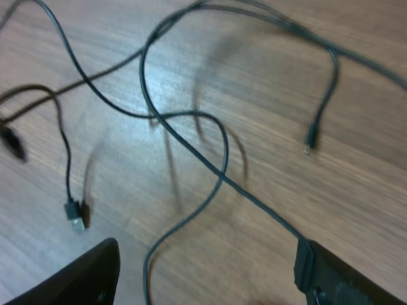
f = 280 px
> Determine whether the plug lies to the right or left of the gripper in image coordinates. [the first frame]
left
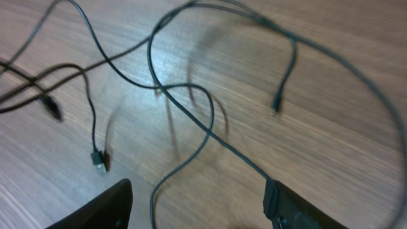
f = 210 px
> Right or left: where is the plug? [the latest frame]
left
